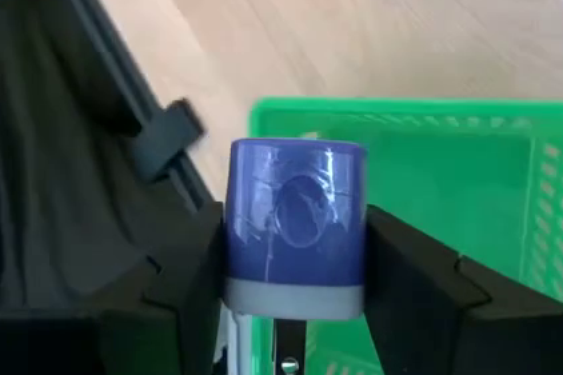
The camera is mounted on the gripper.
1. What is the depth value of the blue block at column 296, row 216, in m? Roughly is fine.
Approximately 0.08 m
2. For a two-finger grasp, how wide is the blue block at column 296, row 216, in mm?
Approximately 28 mm
